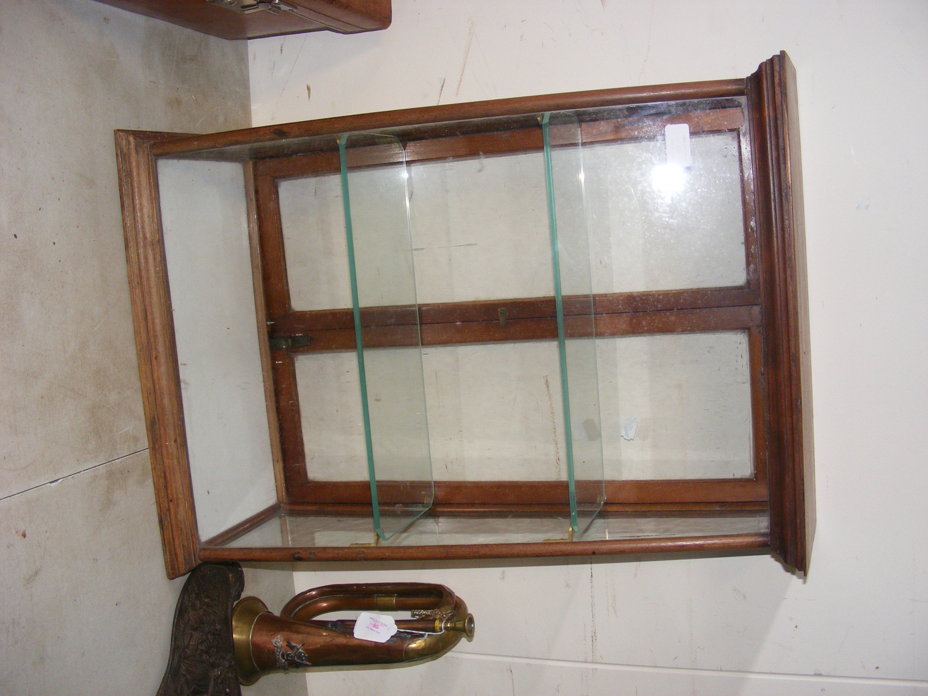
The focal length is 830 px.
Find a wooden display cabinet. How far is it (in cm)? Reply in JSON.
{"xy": [478, 331], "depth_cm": 101.7}
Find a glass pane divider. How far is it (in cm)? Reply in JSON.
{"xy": [560, 312], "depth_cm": 89.2}
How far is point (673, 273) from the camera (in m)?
0.947
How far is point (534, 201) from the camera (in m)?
0.985
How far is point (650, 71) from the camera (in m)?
0.987
